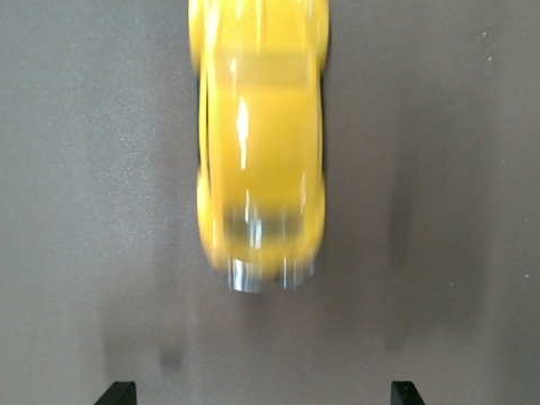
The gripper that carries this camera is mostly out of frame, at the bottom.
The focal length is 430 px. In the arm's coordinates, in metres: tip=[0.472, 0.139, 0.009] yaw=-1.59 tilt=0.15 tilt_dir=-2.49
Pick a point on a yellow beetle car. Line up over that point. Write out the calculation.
Yellow beetle car: pixel (262, 121)
Where the gripper would land: (262, 362)
Error right in the picture: about 0.002 m
Error up in the picture: about 0.099 m
Picture right, in the arm's axes = (cos(yaw), sin(yaw)) = (cos(-1.59), sin(-1.59)) = (-0.019, -1.000)
Picture up, in the arm's axes = (-sin(yaw), cos(yaw)) = (1.000, -0.019)
Move = error right * picture right + error up * picture up = 0.002 * (-0.019, -1.000) + 0.099 * (1.000, -0.019) = (0.099, -0.004) m
Goal = tip + move = (0.472, 0.139) + (0.099, -0.004) = (0.571, 0.135) m
Length of the move = sqrt(0.099^2 + (-0.004)^2) = 0.099 m
Lined up to begin with (within 0.02 m)? 0.099 >= 0.02, so no
